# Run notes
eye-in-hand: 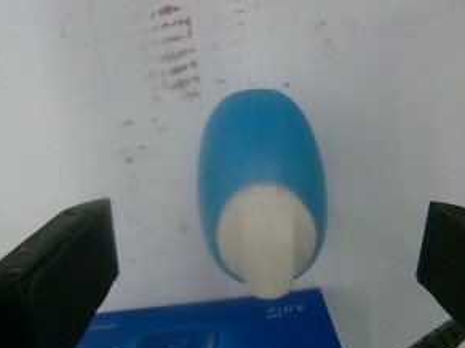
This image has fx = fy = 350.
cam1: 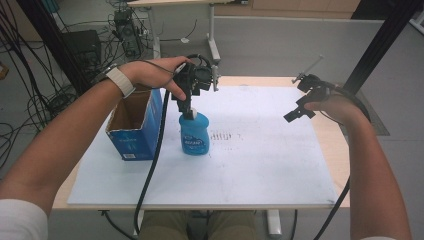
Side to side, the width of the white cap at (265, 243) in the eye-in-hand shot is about 0.033 meters.
